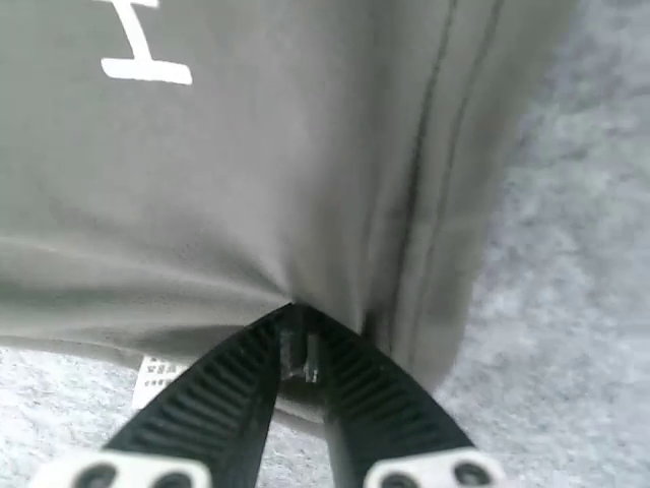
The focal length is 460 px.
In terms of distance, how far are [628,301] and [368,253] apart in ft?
0.218

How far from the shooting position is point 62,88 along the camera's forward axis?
0.321 feet

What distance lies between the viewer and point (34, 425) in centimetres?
20.2

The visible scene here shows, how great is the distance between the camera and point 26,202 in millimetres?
117

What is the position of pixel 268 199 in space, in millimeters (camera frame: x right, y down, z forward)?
(-16, -11, 110)

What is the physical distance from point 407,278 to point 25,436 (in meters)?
0.202

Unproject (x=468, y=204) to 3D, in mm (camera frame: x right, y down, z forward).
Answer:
(30, -9, 102)

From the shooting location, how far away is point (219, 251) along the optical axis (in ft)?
0.396

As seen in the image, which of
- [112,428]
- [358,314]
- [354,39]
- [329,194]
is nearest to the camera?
[354,39]

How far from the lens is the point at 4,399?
0.625 feet

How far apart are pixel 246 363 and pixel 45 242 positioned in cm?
6.8

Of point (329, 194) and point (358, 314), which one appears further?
point (358, 314)

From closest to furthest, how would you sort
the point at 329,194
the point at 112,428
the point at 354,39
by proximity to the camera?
the point at 354,39 → the point at 329,194 → the point at 112,428

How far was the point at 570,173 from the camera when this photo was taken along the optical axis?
9.6 centimetres

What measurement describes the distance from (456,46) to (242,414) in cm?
8.1

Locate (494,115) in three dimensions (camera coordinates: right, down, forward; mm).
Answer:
(32, -26, 91)

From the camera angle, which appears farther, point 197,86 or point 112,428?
point 112,428

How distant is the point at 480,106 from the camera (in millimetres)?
91

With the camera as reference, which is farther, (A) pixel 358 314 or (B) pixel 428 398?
(A) pixel 358 314

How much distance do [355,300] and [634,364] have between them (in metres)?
0.081

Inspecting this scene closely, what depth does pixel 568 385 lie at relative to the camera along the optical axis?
14.0 centimetres

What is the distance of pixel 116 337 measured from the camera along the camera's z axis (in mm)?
146

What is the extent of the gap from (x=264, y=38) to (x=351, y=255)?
54 millimetres
